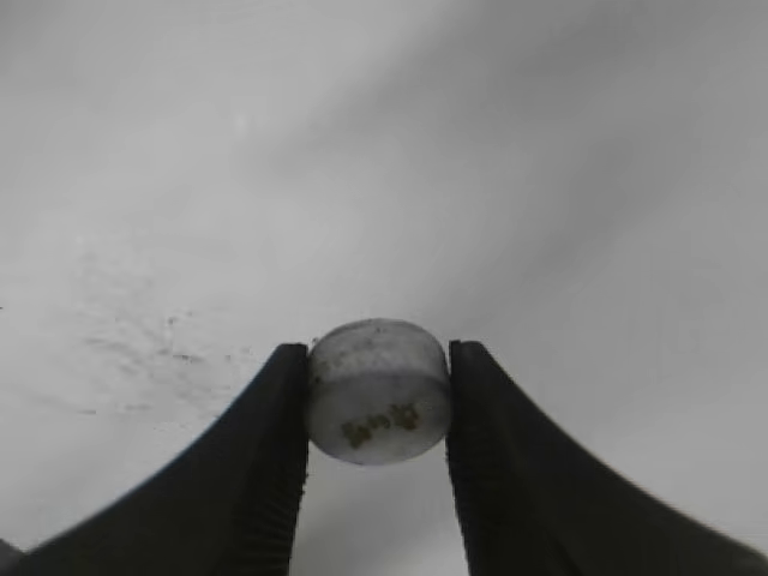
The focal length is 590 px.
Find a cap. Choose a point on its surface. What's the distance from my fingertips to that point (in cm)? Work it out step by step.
Where the fingertips would meet: pixel (381, 389), depth ≈ 12.1 cm
Cap: pixel (378, 391), depth ≈ 10.8 cm
Forward = object depth - fingertip depth = 10.8 - 12.1 = -1.3 cm
Right of the fingertips ≈ 0.0 cm
Down from the fingertips ≈ -0.2 cm
Straight-line distance = √(forward² + right² + down²) = √((-1.3)² + 0.0² + (-0.2)²) = 1.3 cm
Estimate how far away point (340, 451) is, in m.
0.11
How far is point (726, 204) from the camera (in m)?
0.26
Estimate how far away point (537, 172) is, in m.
0.25
